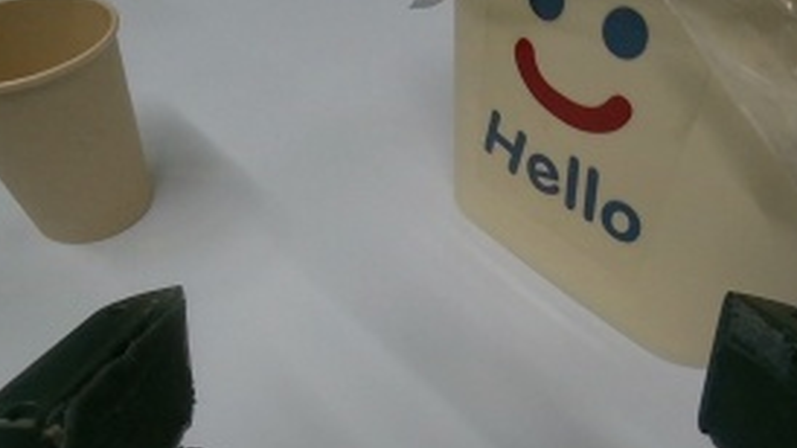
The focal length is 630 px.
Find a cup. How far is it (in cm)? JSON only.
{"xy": [39, 112], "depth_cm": 22.0}
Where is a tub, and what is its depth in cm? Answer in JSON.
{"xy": [699, 149], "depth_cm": 16.9}
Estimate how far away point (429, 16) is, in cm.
41.6
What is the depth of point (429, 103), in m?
0.344
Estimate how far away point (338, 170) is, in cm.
30.7
